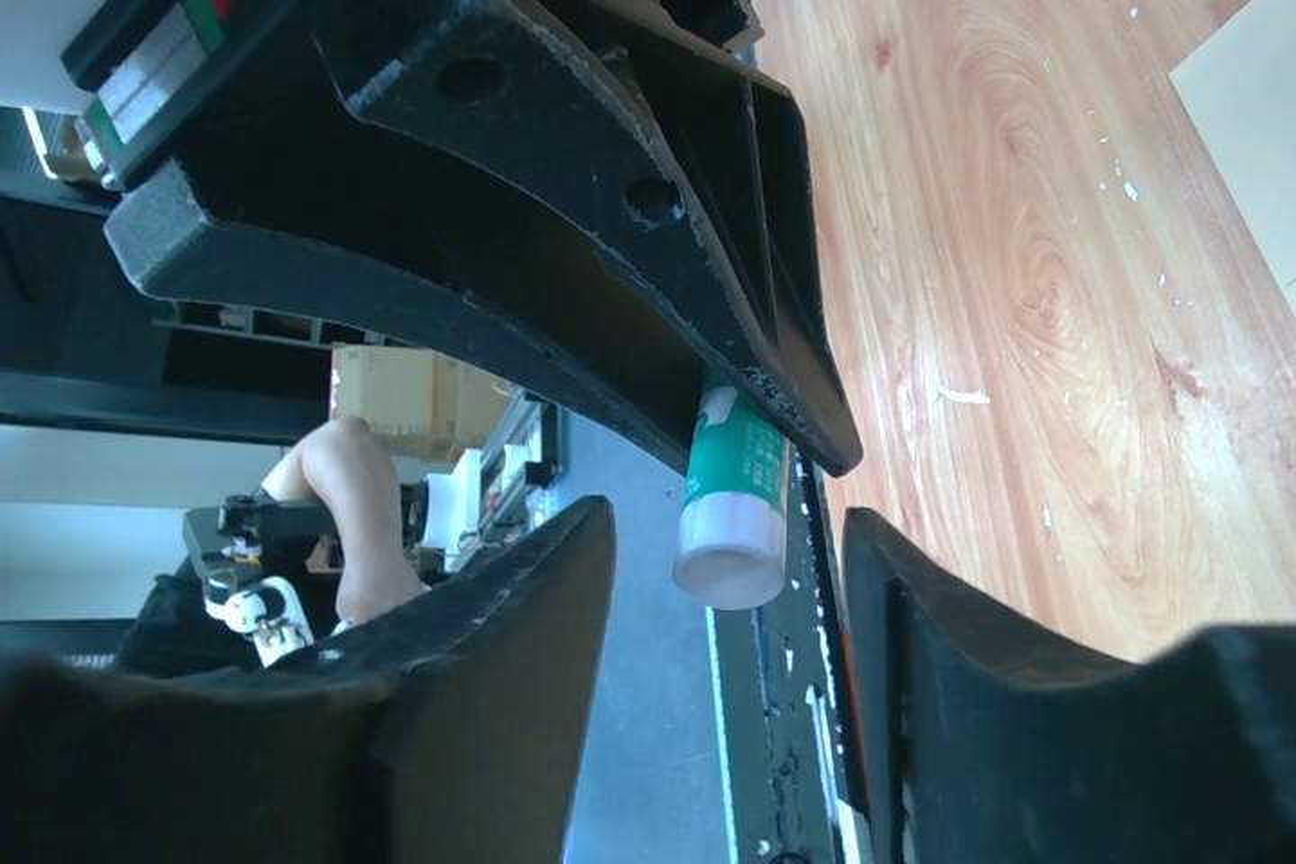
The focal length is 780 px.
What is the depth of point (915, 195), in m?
0.389
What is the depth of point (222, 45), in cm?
8.6
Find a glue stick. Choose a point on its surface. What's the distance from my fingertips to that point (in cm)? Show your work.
Where the fingertips would meet: at (724, 521), depth ≈ 14.9 cm
Glue stick: at (728, 575), depth ≈ 13.3 cm
Forward = object depth − fingertip depth = 13.3 − 14.9 = -1.6 cm
Right of the fingertips ≈ 0.1 cm
Down from the fingertips ≈ 0.7 cm
Distance = √(forward² + right² + down²) = √((-1.6)² + 0.1² + 0.7²) = 1.7 cm
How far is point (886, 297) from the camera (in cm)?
40.0
